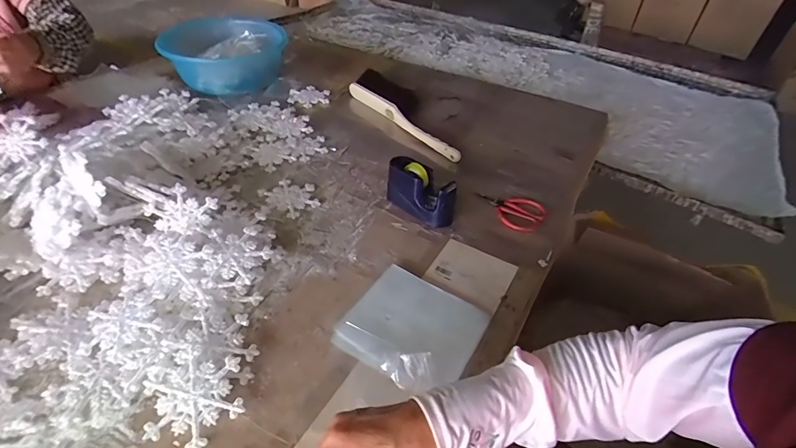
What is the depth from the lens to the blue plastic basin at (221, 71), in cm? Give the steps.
Opposite edges: (154, 42), (288, 42)
Physical size across the view ≈ 35.3 cm
Size in the image = 288 − 154 = 134 px
Focal length ≈ 400 px
Distance = focal length × physical size ÷ size in the image = 400 × 35.3 ÷ 134 = 105.4 cm
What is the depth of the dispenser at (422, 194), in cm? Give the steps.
Opposite edges: (388, 173), (454, 210)
Physical size across the view ≈ 12.7 cm
Size in the image = √((454 − 388)² + (210 − 173)²) = 76 px
Distance = focal length × physical size ÷ size in the image = 400 × 12.7 ÷ 76 = 66.8 cm
